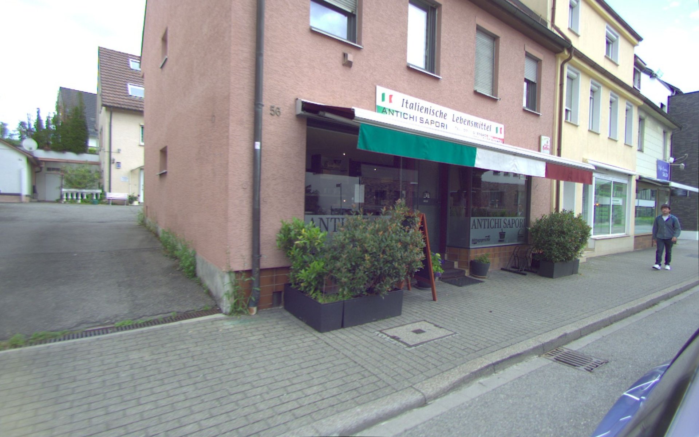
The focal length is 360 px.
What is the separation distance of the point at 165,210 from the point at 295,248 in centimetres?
466

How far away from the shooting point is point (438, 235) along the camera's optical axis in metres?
8.28

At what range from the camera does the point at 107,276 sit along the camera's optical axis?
5.54 m

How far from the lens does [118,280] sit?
5364 millimetres

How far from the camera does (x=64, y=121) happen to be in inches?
1097

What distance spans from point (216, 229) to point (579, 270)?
8.17 meters

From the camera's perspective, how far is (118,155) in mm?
23809

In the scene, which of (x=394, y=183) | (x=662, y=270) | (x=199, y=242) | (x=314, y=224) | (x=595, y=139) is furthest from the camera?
(x=595, y=139)

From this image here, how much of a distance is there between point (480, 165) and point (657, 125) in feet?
51.9

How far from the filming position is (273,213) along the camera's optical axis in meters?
4.90

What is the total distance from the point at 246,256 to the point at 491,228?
7.55m

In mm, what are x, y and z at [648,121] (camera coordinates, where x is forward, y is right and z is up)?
(15176, 12745, 3736)

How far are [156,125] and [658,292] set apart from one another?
1134 cm

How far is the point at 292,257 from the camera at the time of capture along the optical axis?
4.79m

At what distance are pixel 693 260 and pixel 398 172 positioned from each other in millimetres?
11413

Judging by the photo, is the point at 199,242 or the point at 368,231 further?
the point at 199,242

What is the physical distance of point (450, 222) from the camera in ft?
26.8

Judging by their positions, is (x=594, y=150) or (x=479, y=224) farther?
(x=594, y=150)

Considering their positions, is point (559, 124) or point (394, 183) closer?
point (394, 183)

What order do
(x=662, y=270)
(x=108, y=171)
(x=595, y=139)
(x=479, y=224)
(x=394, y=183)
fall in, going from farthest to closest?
(x=108, y=171)
(x=595, y=139)
(x=662, y=270)
(x=479, y=224)
(x=394, y=183)

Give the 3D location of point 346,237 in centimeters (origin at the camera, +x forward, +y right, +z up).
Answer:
(433, 2, -27)

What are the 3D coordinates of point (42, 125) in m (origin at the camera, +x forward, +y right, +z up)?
(27.21, -22.77, 6.41)

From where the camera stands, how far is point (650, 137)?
1540cm
